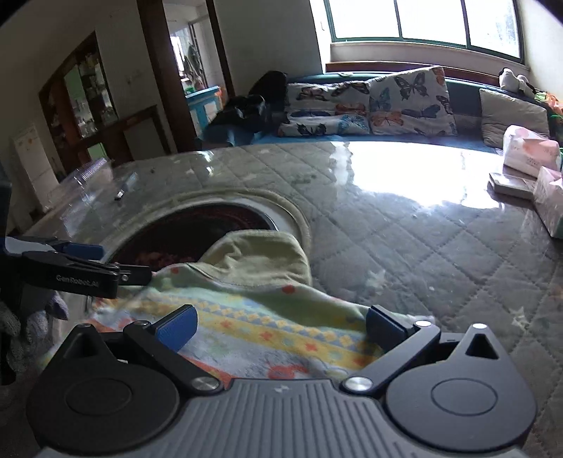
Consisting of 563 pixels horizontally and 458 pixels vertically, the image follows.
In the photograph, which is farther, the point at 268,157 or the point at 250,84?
the point at 250,84

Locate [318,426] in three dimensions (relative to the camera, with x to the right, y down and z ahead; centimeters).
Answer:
(0.7, 3.6, 4.2)

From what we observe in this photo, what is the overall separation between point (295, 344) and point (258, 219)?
0.182 meters

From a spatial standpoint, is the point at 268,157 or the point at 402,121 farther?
the point at 402,121

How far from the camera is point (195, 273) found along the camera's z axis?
213 mm

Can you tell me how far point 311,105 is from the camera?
1.602 m

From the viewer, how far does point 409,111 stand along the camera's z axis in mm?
1381

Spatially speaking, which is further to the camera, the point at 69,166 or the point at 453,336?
the point at 69,166

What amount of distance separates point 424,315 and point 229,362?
13.4 centimetres

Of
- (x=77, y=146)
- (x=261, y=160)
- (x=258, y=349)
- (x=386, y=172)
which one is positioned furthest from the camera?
(x=77, y=146)

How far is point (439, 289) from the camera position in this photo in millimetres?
175

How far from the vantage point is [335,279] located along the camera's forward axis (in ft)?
0.673

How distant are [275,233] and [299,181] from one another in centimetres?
14.0

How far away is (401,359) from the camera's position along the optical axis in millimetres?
66

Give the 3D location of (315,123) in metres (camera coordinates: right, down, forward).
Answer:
(0.217, -0.760, 1.519)

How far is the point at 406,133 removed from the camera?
1388mm

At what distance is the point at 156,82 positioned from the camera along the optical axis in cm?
207.3

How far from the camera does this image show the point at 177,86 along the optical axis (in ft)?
7.326

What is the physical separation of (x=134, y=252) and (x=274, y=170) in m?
0.238

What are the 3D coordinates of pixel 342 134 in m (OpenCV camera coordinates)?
(0.373, -0.671, 1.475)

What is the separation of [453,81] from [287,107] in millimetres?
1217

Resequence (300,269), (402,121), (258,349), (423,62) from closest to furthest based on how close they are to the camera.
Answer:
(258,349) < (300,269) < (402,121) < (423,62)

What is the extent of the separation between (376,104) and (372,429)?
180.4cm
